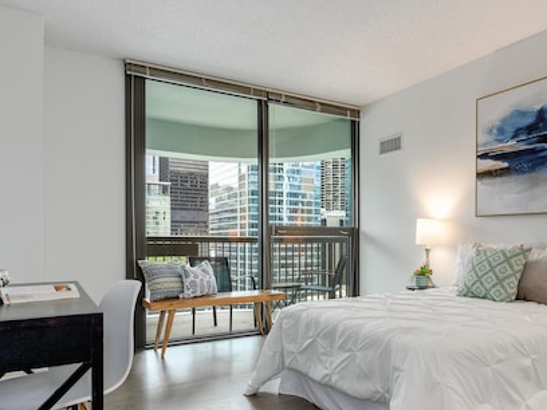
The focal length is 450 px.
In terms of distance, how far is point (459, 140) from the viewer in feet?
13.7

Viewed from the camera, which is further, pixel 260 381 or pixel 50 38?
pixel 50 38

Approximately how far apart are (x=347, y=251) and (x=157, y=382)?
2931 mm

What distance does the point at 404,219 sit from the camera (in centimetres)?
486

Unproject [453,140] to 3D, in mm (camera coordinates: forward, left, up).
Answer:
(4245, -1739, 623)

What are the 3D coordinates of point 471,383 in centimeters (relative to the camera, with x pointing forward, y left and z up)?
(188, -89, -80)

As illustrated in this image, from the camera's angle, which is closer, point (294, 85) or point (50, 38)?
point (50, 38)

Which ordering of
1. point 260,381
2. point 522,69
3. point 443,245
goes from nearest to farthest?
point 260,381 → point 522,69 → point 443,245

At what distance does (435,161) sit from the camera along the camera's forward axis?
4457 millimetres

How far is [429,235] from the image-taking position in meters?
4.21

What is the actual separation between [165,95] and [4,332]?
375 centimetres

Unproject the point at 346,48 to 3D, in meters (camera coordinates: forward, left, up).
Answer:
(3.93, -0.64, 1.32)

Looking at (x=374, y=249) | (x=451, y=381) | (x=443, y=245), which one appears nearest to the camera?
(x=451, y=381)

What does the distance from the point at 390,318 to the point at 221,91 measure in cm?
320

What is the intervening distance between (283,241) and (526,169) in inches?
105

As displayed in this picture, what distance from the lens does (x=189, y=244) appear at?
15.5ft

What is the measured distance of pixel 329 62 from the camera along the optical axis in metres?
4.25

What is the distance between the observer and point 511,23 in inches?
132

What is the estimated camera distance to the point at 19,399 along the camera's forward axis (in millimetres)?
1620

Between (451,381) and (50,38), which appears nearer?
(451,381)

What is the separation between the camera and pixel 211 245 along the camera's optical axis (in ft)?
15.9

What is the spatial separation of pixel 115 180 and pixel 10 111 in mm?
1018

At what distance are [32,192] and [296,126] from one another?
282 cm
